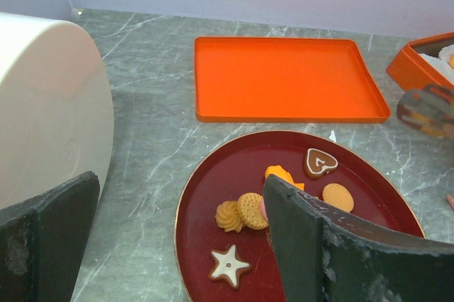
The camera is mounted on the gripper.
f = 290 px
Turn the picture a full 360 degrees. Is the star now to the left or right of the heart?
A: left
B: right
A
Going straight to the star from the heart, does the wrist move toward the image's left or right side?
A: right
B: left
B
